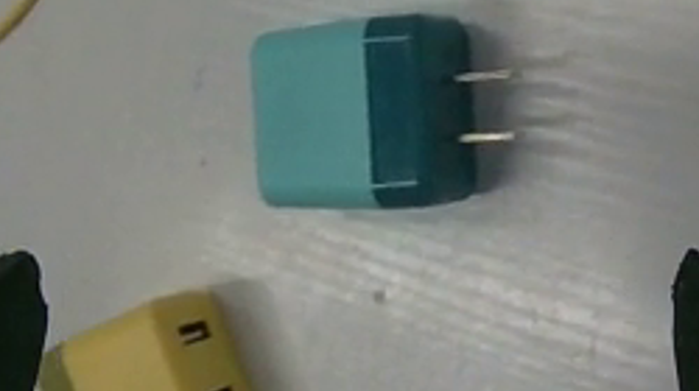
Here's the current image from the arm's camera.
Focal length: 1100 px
Question: i wonder if the plug at <359, 101> is wider than 3 centimeters
Options: Yes | No
Answer: Yes

Question: Tell me the distance from the viewpoint to the plug at <359, 101>.
Options: 33.3 centimeters | 23.3 centimeters
Answer: 23.3 centimeters

